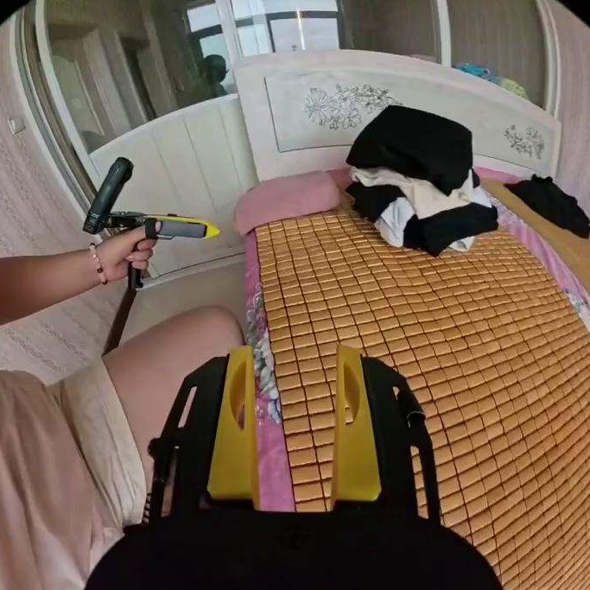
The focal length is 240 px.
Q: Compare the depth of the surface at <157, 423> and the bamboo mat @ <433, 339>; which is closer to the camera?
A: The nearer one is the surface at <157, 423>.
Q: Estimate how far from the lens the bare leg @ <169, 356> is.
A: I'd say 32.5 centimeters.
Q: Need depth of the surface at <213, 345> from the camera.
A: Its depth is about 37.5 centimeters.
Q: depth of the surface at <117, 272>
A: The depth is 32.8 centimeters.
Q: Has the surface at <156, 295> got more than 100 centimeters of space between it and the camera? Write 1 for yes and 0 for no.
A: 1
